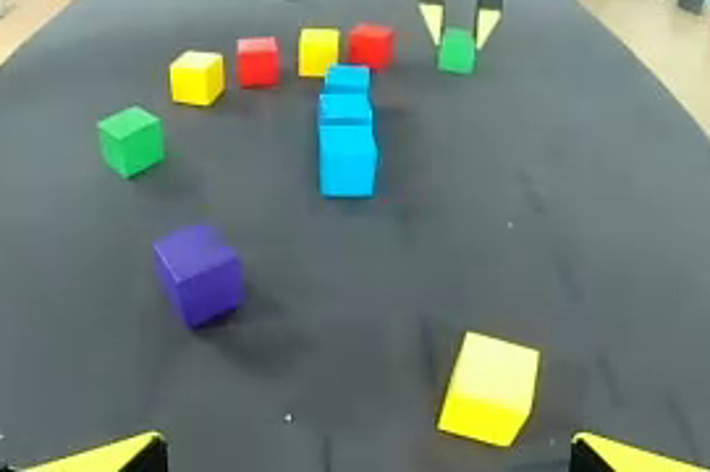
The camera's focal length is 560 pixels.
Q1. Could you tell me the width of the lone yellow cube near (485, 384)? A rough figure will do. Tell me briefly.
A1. 3 centimeters wide.

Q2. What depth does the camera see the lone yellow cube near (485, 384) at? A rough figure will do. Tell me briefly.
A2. Looks like 20 centimeters.

